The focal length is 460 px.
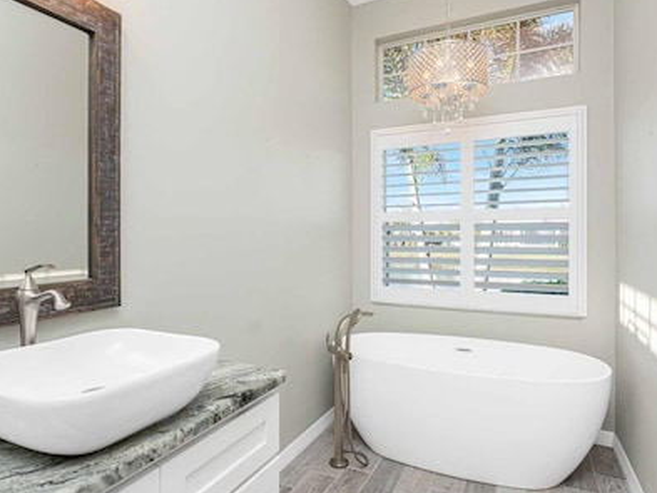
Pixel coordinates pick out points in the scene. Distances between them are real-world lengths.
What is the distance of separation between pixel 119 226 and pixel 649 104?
2207 millimetres

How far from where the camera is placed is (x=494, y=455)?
2279mm

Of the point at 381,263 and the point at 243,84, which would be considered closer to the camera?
the point at 243,84

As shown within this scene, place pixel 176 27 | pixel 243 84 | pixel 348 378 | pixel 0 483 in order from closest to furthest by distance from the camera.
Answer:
1. pixel 0 483
2. pixel 176 27
3. pixel 243 84
4. pixel 348 378

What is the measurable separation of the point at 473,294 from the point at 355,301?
2.72 ft

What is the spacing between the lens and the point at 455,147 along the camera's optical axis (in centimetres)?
311

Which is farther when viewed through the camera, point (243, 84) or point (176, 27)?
point (243, 84)

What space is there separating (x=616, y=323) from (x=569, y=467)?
0.96m

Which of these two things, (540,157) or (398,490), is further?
(540,157)

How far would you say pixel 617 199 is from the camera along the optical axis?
8.87ft

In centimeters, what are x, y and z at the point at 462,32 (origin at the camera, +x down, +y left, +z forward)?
(-148, -91, 318)

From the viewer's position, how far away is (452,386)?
7.52 feet

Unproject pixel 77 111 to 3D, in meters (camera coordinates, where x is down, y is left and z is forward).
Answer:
(-0.42, 0.77, 1.35)

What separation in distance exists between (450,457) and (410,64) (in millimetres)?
2054

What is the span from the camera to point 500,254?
3.00m

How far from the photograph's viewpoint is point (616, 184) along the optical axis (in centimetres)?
273

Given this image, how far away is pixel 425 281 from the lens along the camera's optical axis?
10.5 ft

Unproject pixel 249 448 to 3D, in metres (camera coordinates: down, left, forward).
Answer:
(0.55, 0.22, 1.24)

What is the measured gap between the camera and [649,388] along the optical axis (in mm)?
2067

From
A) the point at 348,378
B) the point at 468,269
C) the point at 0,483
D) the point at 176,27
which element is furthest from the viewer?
the point at 468,269

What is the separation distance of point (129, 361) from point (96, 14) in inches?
41.9

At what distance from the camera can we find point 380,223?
3333mm

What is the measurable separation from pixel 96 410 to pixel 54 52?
1068mm
